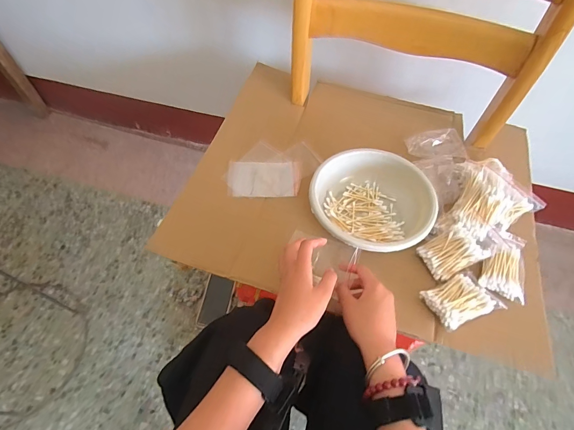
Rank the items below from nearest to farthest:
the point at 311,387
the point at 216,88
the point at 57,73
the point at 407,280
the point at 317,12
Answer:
1. the point at 311,387
2. the point at 407,280
3. the point at 317,12
4. the point at 216,88
5. the point at 57,73

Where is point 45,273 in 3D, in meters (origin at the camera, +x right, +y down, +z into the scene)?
(-0.713, 0.172, 0.980)

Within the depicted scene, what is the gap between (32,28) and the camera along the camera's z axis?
1.26 meters

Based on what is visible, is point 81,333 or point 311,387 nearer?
point 311,387

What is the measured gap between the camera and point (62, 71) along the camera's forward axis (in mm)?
1350

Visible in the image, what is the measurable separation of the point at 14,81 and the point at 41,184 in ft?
1.40

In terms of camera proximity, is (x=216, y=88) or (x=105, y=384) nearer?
(x=105, y=384)

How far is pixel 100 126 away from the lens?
1337mm

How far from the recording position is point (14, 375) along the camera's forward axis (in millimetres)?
821

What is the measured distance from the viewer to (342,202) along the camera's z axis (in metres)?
0.59

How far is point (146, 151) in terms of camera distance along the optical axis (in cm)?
127.0

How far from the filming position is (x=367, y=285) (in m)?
0.41

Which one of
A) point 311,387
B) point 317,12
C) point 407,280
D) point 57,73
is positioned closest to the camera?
point 311,387

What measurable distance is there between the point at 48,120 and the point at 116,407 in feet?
3.77

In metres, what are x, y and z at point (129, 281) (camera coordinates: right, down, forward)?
(-0.455, 0.194, 0.962)

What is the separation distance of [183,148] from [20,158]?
1.921 feet

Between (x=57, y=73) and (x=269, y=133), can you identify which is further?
(x=57, y=73)

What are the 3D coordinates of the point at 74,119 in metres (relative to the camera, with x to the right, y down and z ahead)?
(-0.860, -0.388, 1.344)

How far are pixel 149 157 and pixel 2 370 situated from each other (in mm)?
761

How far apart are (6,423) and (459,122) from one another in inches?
48.72

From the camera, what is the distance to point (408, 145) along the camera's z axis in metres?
0.65

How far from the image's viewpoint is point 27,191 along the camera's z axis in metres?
1.13

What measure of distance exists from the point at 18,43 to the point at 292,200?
131.8 cm
